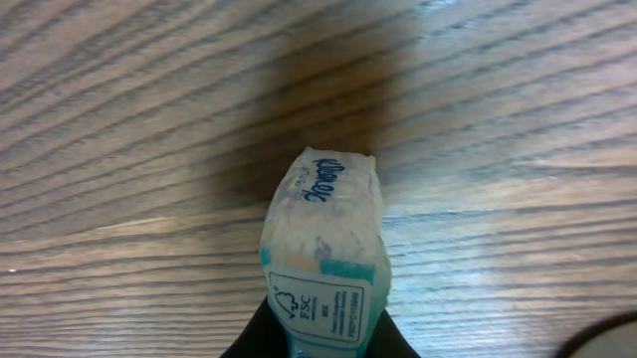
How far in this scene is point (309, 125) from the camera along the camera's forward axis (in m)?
0.099

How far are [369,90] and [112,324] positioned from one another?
0.485 ft

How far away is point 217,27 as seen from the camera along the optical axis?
0.091 metres

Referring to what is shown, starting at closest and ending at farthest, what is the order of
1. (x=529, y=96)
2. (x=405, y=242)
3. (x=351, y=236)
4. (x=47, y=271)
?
(x=351, y=236) < (x=529, y=96) < (x=405, y=242) < (x=47, y=271)

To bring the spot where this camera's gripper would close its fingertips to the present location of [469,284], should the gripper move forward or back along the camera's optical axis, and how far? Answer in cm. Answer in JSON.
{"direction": "forward", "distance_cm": 1.8}

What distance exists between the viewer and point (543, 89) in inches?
3.44

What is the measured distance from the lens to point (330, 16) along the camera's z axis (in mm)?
87

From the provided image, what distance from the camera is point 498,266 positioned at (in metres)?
0.109

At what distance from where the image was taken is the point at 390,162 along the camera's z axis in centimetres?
10.0

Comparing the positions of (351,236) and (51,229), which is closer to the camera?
(351,236)

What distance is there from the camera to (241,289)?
0.413ft

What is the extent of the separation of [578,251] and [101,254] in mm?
173

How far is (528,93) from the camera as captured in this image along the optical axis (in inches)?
3.47

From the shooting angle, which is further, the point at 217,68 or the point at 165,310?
the point at 165,310

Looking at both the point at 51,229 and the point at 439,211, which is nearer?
the point at 439,211

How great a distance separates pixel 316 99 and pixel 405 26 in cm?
3.1

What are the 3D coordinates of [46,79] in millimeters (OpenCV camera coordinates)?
(-88, -32, 103)

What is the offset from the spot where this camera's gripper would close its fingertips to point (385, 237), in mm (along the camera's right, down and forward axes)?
(23, -14, 14)

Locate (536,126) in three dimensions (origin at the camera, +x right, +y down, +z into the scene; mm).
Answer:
(62, -15, 91)

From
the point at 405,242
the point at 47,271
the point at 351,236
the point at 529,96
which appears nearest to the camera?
the point at 351,236

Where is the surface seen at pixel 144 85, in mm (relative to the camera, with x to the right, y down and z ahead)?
(-54, -29, 100)

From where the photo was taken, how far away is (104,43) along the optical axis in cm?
9.6

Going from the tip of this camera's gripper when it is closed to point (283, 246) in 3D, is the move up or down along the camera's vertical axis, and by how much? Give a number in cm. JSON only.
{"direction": "up", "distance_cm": 2.1}

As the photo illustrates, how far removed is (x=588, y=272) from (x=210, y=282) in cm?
13.4

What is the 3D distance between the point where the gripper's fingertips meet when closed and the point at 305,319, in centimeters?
3.3

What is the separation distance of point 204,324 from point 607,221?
0.150 meters

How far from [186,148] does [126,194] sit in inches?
1.24
